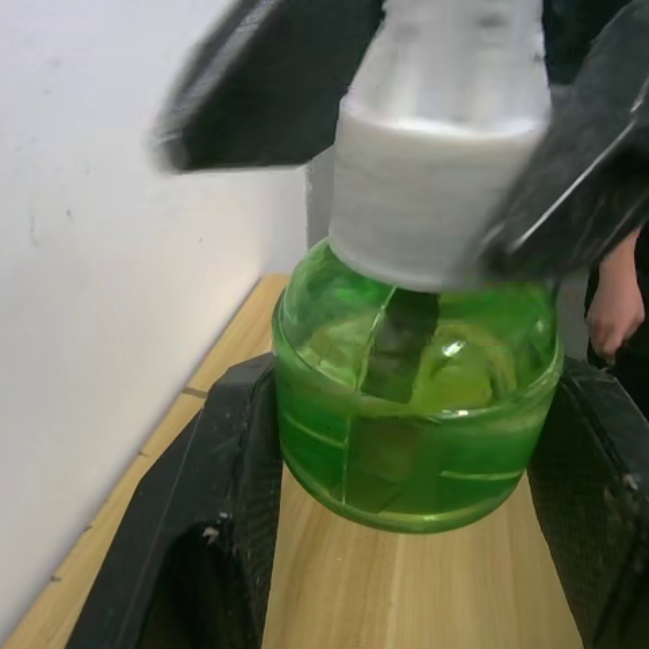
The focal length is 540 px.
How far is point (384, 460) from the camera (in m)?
0.07
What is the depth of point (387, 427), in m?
0.07
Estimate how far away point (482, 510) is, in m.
0.08
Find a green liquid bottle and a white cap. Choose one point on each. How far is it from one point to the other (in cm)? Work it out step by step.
Green liquid bottle: pixel (411, 459), depth: about 6.9 cm
White cap: pixel (446, 104), depth: about 5.2 cm
Offset across the image: about 3.9 cm
Depth offset = 6.9 - 5.2 = 1.7 cm
Total distance = sqrt(offset across the image^2 + depth offset^2) = sqrt(3.9^2 + 1.7^2) = 4.3 cm
